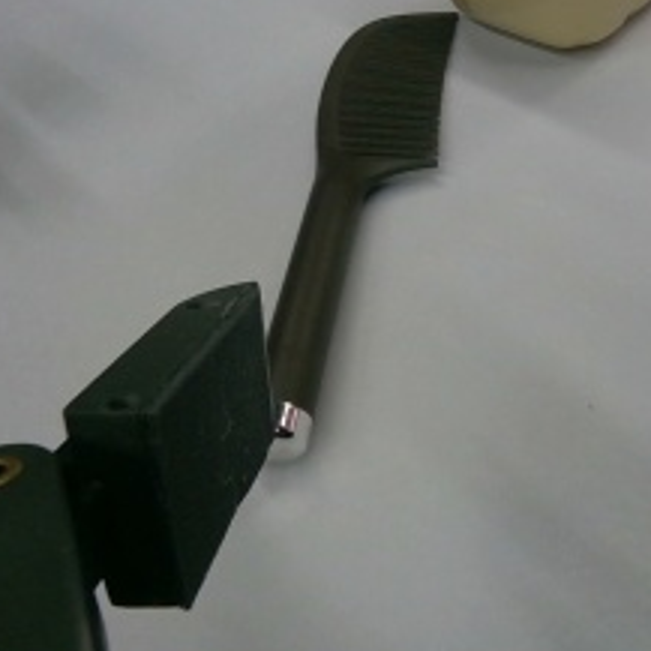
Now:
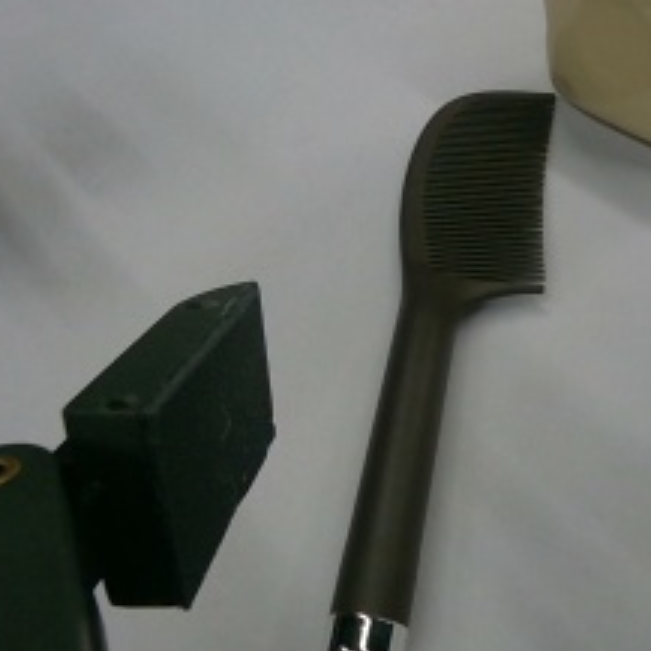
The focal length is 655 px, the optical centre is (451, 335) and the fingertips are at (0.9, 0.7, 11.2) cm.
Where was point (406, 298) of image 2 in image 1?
[319, 177]
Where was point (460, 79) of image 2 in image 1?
[374, 8]
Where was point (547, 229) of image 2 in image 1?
[444, 118]
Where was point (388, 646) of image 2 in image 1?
[293, 426]
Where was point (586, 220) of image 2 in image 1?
[479, 110]
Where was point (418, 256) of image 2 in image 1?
[331, 144]
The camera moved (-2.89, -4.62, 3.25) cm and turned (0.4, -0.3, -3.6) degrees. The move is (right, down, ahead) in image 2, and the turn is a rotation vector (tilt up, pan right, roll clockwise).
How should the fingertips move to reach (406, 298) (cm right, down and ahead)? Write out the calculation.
Same point in image 1: (319, 177)
Lens distortion: small
Without the rotation = (319, 177) rotated by (-0.4, 0.3, 3.6) degrees = (333, 174)
Parallax in y = 174 - 298 = -124 px
Pixels from centre = 174 - 335 = -161 px
Depth = (focal length * move down - pixels from centre * move ahead) / parallax = (655 * (-4.62) - (-161) * 3.25) / (-124) = (-3026.1 - (-523.25)) / (-124) = -2502.85 / (-124) = 20.2 cm
Right of the camera = (x - centre x) * depth / focal length = (406 - 451) * 20.2 / 655 = -1.4 cm
Down from the camera = (y - centre y) * depth / focal length = (298 - 335) * 20.2 / 655 = -1.1 cm
From the fingertips = (right, down, depth) - fingertips = (-1.4, -1.1, 20.2) - (0.9, 0.7, 11.2) = (-2.3, -1.8, 9.0) cm
Would the fingertips close on that exact spot? no
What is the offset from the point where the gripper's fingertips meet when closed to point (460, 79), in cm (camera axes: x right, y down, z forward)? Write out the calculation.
Same point in image 1: (374, 8)
Lens distortion: small
Without the rotation = (374, 8) rotated by (-0.4, 0.3, 3.6) degrees = (398, 10)
Parallax in y = 10 - 79 = -69 px
Pixels from centre = 10 - 335 = -325 px
Depth = (focal length * move down - pixels from centre * move ahead) / parallax = (655 * (-4.62) - (-325) * 3.25) / (-69) = (-3026.1 - (-1056.25)) / (-69) = -1969.85 / (-69) = 28.5 cm
Right of the camera = (x - centre x) * depth / focal length = (460 - 451) * 28.5 / 655 = 0.4 cm
Down from the camera = (y - centre y) * depth / focal length = (79 - 335) * 28.5 / 655 = -11.1 cm
From the fingertips = (right, down, depth) - fingertips = (0.4, -11.1, 28.5) - (0.9, 0.7, 11.2) = (-0.5, -11.8, 17.3) cm
Would the fingertips close on that exact spot? no
